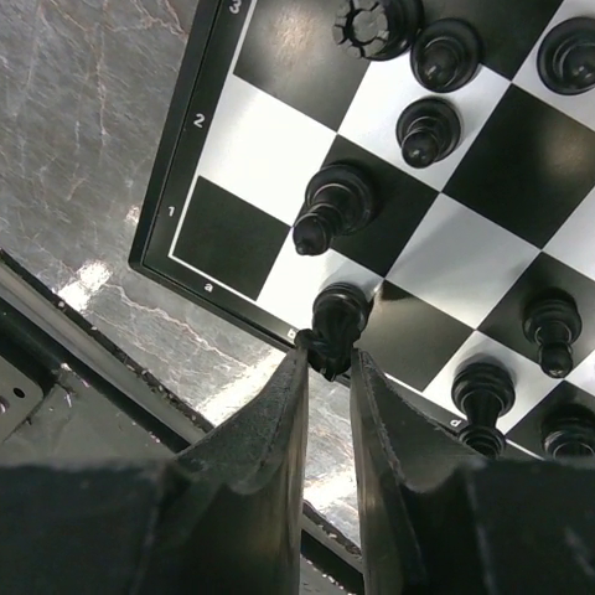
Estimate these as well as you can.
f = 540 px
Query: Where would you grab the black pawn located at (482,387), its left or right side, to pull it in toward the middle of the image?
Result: Left
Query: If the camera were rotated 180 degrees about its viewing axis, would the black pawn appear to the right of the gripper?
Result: No
